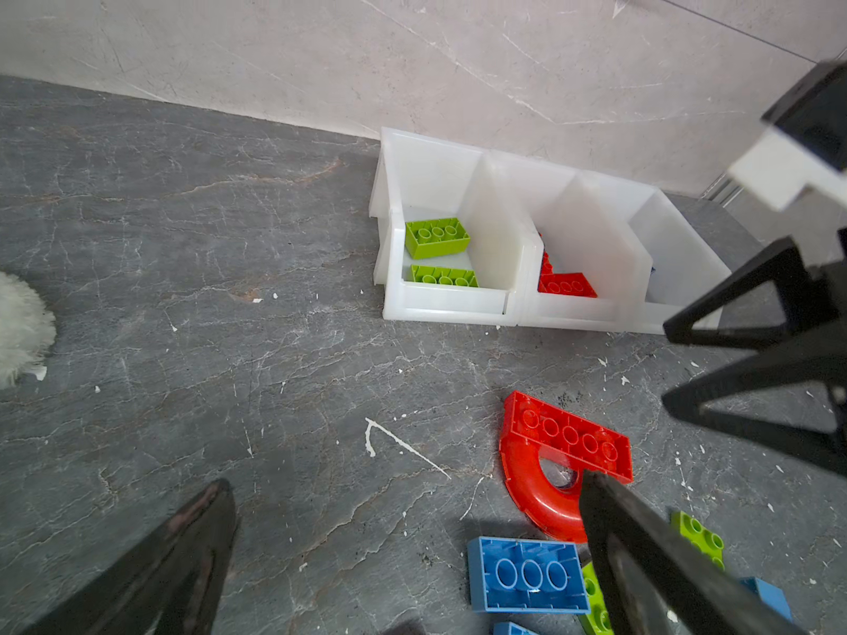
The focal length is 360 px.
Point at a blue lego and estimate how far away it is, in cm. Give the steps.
Position in the image: (524, 574)
Opposite edges: (469, 574), (581, 576)
Size in pixels = √((581 − 469)² + (576 − 574)²) = 112 px
Actual size ≈ 6.8 cm
Depth = focal length × actual size ÷ size in pixels = 360 × 6.8 ÷ 112 = 21.9 cm
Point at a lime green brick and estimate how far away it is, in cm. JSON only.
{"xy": [439, 236], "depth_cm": 35.6}
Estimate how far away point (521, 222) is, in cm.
31.0
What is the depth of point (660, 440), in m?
0.314
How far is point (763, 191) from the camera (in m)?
0.150
